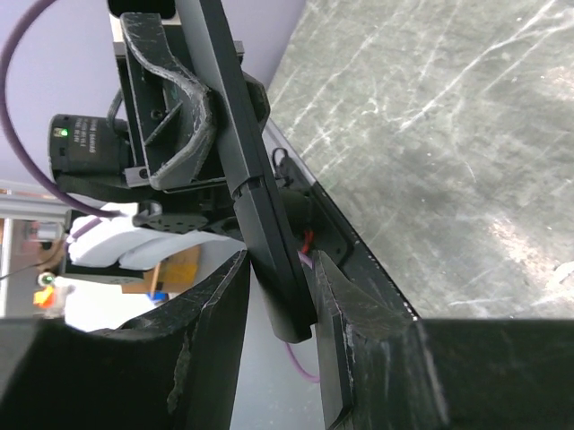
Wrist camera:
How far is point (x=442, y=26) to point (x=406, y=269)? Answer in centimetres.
24 centimetres.
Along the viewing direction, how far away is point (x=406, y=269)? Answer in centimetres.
35 centimetres.
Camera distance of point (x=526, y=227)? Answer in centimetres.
26 centimetres.
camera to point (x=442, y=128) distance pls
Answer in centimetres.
33 centimetres.
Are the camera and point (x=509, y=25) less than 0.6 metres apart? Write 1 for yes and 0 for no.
1
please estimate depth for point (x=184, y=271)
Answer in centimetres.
75 centimetres.
